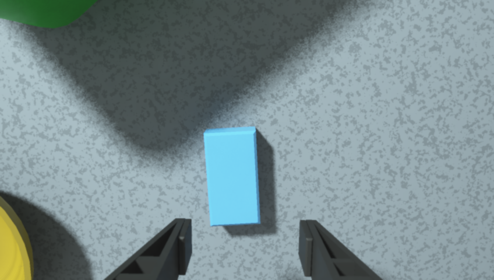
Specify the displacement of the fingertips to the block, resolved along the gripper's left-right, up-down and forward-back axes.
Left: 6 mm, up: 6 mm, forward: 54 mm
